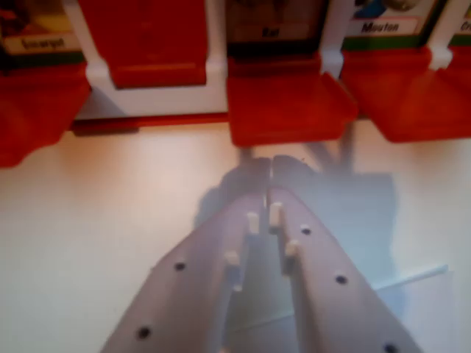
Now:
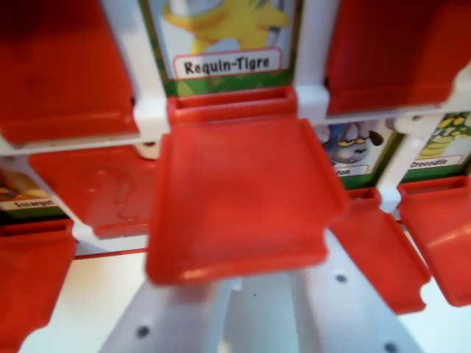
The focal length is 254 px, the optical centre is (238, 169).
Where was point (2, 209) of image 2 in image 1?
[7, 52]
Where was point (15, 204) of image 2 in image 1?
[22, 44]
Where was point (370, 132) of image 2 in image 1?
out of view
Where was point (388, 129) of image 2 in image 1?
out of view
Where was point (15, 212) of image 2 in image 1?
[20, 57]
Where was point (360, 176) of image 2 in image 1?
[408, 37]
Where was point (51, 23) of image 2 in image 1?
out of view
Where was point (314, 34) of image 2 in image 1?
out of view
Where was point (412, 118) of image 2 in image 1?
out of view
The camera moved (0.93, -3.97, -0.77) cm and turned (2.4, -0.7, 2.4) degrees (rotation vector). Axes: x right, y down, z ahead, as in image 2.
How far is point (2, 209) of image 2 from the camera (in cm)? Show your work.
Match in image 1: (7, 52)
Lens distortion: small
Corrected for the turn = (7, 52) rotated by (-2.4, 0.7, -2.4) degrees = (12, 75)
Shift in y = 75 - 209 = -134 px
Pixels from centre = 75 - 169 = -94 px
Depth = (focal length * move down - pixels from centre * move ahead) / shift = (254 * (-3.97) - (-94) * (-0.77)) / (-134) = (-1008.38 - 72.38) / (-134) = -1080.76 / (-134) = 8.1 cm
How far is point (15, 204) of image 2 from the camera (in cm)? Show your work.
Match in image 1: (22, 44)
Lens distortion: small
Corrected for the turn = (22, 44) rotated by (-2.4, 0.7, -2.4) degrees = (27, 67)
Shift in y = 67 - 204 = -137 px
Pixels from centre = 67 - 169 = -102 px
Depth = (focal length * move down - pixels from centre * move ahead) / shift = (254 * (-3.97) - (-102) * (-0.77)) / (-137) = (-1008.38 - 78.54) / (-137) = -1086.92 / (-137) = 7.9 cm
